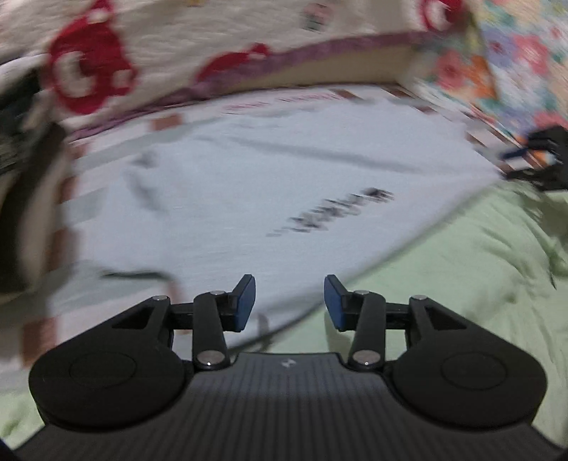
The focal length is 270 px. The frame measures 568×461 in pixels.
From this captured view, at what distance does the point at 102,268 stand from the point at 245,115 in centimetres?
36.6

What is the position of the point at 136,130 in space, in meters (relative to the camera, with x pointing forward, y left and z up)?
(0.440, 0.290, 0.175)

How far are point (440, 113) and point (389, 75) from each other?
22.7cm

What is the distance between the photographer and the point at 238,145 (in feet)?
1.252

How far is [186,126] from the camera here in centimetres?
43.9

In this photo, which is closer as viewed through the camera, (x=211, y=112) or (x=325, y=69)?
(x=211, y=112)

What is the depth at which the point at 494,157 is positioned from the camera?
0.428 m

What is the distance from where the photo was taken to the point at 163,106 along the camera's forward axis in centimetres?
50.4

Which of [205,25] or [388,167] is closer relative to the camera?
[388,167]

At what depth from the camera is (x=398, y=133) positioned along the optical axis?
16.91 inches

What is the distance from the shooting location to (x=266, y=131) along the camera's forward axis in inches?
15.97

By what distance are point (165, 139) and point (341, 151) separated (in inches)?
11.37

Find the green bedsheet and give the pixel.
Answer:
(461, 270)

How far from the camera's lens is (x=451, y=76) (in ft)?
2.289

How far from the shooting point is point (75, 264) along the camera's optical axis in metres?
0.224

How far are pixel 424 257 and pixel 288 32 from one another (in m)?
0.554

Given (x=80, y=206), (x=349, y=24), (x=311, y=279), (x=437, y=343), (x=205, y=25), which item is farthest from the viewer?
(x=349, y=24)

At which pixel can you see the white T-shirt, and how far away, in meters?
(248, 199), 0.298 meters

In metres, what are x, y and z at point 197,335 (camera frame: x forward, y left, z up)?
(0.072, 0.027, -0.035)
